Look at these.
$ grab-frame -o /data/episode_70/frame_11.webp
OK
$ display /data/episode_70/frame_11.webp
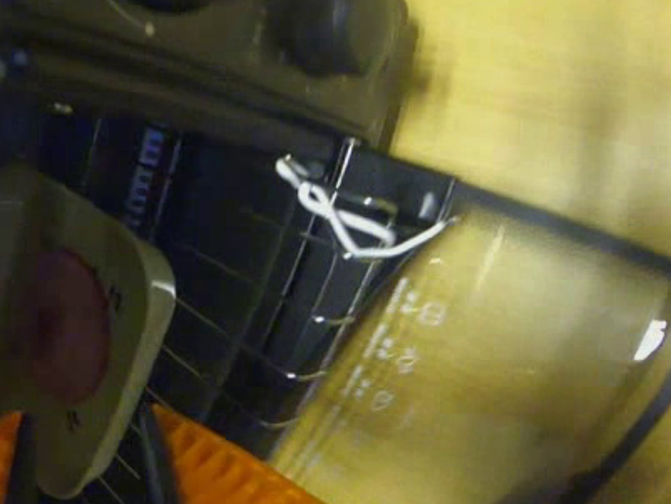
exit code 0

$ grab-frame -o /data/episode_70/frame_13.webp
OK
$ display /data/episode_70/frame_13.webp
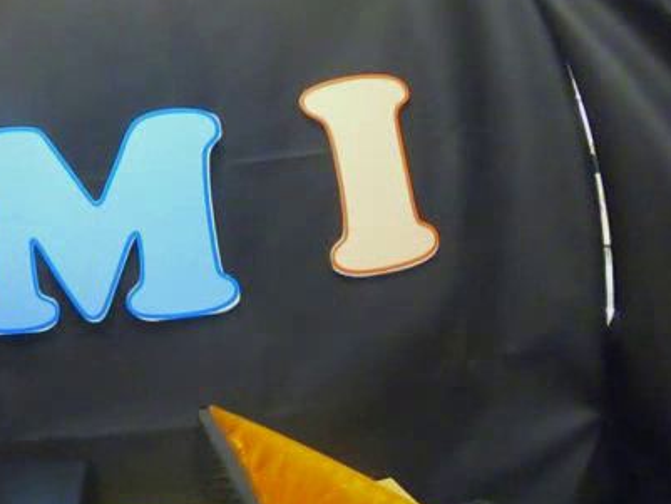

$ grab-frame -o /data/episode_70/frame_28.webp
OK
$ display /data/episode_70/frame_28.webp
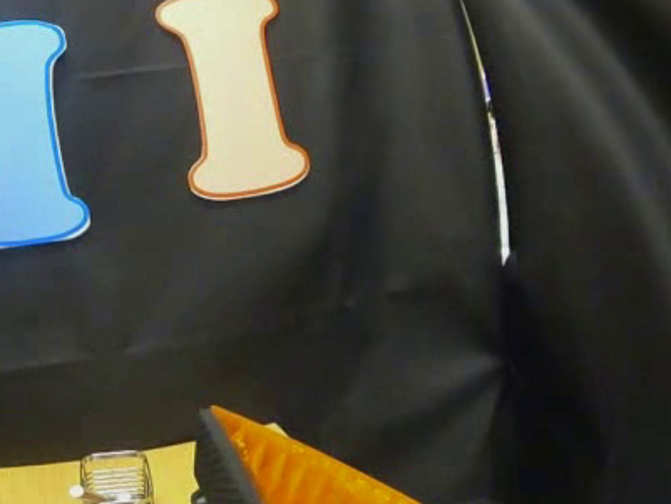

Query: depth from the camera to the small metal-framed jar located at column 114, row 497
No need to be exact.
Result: 481 millimeters
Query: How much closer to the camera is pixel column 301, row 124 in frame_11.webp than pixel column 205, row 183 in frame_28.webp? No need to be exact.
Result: 470 millimeters
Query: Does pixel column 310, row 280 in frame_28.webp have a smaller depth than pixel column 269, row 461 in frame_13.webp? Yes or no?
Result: no
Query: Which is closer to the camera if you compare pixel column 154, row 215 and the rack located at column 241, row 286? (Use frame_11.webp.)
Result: the rack located at column 241, row 286
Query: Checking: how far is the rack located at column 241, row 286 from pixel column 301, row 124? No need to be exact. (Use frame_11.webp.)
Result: 64 millimeters
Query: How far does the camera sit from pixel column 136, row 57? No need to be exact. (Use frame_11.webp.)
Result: 95 millimeters
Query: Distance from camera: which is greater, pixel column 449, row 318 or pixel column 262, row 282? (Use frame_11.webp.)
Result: pixel column 449, row 318
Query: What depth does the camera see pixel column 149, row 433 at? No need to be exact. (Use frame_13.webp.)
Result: 643 millimeters
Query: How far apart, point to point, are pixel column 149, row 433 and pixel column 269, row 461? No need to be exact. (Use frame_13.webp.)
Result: 591 millimeters
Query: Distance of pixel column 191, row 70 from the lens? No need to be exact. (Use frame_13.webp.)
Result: 646 millimeters
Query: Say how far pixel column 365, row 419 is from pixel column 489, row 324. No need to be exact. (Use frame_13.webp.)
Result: 239 millimeters
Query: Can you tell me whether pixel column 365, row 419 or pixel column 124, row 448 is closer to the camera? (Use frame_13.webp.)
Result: pixel column 124, row 448
